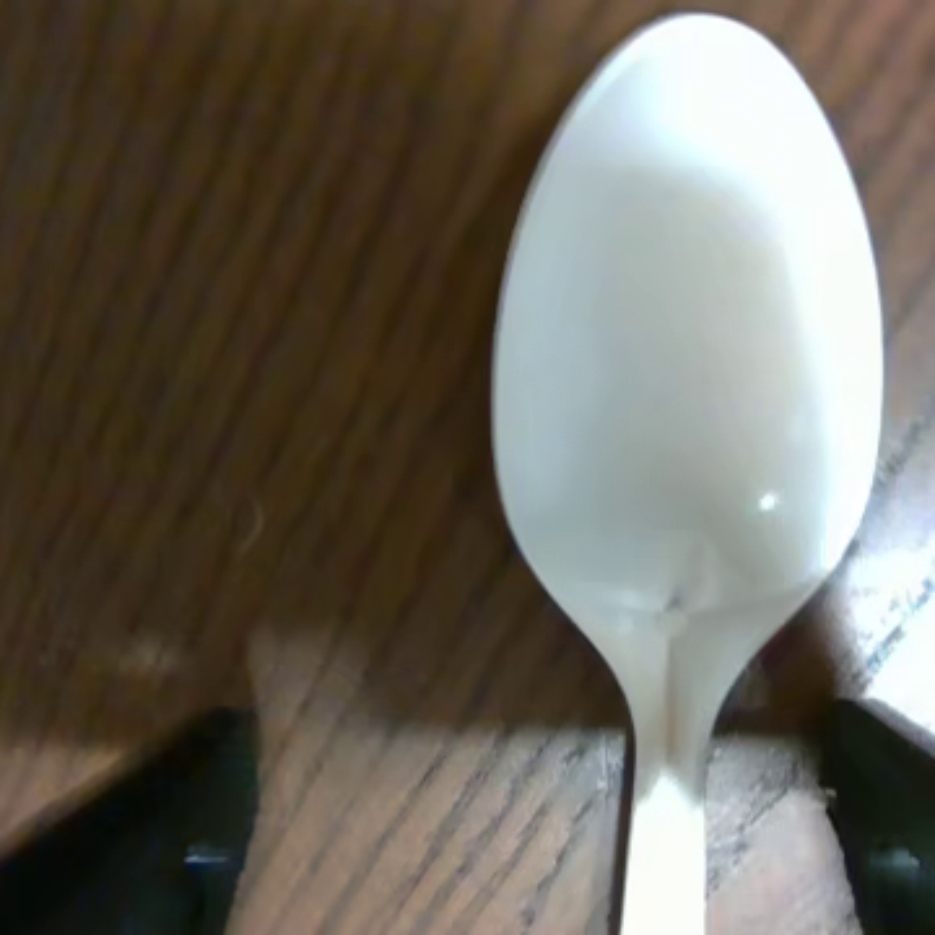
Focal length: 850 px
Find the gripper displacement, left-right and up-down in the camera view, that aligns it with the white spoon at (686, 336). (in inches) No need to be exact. 1 right, 2 up
